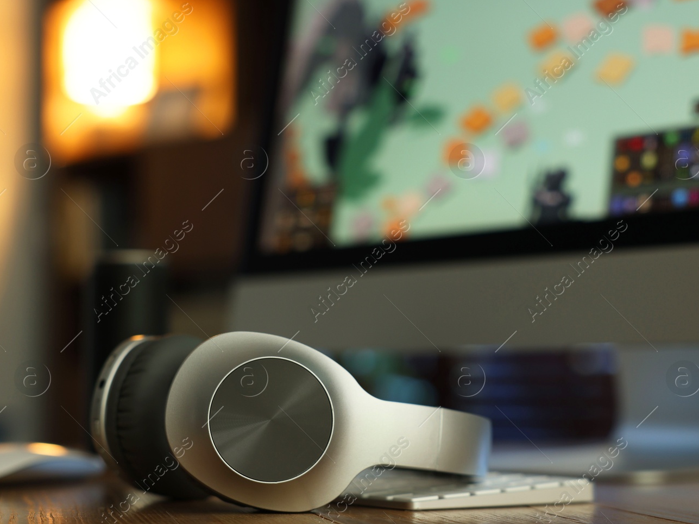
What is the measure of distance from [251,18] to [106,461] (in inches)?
73.8

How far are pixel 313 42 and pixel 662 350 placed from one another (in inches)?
20.8

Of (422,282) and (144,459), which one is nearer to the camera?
(144,459)

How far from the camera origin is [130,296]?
0.75m

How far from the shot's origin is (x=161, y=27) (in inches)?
90.5

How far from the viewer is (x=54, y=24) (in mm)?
2645

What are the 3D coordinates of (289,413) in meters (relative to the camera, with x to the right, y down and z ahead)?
(-0.03, 0.08, 0.41)

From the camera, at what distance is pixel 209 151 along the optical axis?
7.04 ft

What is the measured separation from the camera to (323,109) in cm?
88

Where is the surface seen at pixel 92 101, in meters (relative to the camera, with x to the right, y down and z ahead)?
(-0.86, -0.54, 2.53)

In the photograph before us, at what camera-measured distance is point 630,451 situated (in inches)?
26.1

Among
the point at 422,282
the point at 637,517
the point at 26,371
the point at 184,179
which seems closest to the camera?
the point at 637,517

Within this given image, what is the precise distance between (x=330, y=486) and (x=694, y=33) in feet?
1.53

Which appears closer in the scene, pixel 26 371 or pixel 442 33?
pixel 442 33

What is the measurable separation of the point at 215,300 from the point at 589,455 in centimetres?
164

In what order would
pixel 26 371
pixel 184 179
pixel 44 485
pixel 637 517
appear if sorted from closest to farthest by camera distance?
pixel 637 517 < pixel 44 485 < pixel 184 179 < pixel 26 371

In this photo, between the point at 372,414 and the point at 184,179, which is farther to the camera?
the point at 184,179

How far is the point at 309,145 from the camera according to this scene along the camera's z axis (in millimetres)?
881

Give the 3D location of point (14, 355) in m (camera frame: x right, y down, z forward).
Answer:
(-1.16, 0.32, 2.62)

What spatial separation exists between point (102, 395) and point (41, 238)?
8.09ft

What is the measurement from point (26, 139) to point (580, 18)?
8.07ft

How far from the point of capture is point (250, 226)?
3.00 ft

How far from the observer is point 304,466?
41cm
